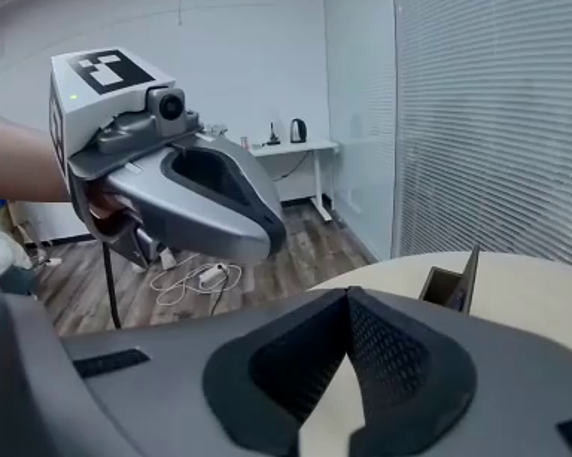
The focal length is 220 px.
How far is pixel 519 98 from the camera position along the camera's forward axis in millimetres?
338

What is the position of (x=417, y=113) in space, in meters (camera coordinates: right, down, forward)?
(0.569, -0.499, 0.790)

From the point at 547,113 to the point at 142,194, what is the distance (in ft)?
2.542

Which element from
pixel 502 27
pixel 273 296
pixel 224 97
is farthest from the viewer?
pixel 224 97

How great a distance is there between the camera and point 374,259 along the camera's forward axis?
1.598 m

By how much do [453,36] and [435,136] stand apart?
40.6 cm

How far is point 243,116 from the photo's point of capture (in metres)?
1.889

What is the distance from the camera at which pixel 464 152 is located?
2.015ft

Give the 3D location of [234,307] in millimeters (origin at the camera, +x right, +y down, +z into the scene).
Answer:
(-322, 484, 1436)

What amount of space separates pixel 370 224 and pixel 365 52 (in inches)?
46.27

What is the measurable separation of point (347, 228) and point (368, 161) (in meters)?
0.805

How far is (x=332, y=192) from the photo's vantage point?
2242 millimetres

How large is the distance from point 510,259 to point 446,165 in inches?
19.45

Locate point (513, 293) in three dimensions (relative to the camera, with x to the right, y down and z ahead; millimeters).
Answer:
(433, 162, 312)

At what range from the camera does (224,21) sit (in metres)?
1.506

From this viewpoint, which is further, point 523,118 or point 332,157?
point 332,157

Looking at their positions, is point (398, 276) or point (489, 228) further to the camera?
point (489, 228)

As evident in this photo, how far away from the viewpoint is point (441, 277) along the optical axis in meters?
0.306

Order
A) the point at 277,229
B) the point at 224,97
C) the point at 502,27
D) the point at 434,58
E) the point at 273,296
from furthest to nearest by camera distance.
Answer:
the point at 224,97, the point at 273,296, the point at 434,58, the point at 502,27, the point at 277,229

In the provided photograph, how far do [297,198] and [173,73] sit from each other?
66.87 inches

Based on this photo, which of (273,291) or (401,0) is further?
(273,291)

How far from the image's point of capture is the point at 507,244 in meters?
0.532

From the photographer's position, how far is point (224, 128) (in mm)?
1750
